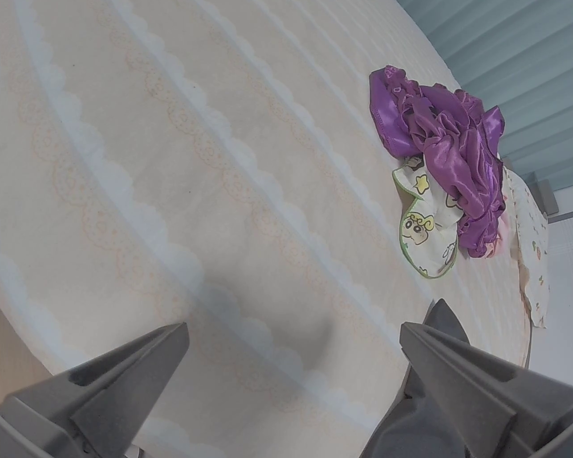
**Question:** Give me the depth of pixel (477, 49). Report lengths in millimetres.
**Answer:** ~814 mm

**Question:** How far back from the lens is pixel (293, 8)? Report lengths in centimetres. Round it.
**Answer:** ~23 cm

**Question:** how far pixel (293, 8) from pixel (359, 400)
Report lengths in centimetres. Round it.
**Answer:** ~44 cm

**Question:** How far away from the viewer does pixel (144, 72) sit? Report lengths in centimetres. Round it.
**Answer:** ~12 cm

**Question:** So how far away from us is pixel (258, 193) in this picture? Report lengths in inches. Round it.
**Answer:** ~6 in

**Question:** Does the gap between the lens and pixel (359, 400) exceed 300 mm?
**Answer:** no

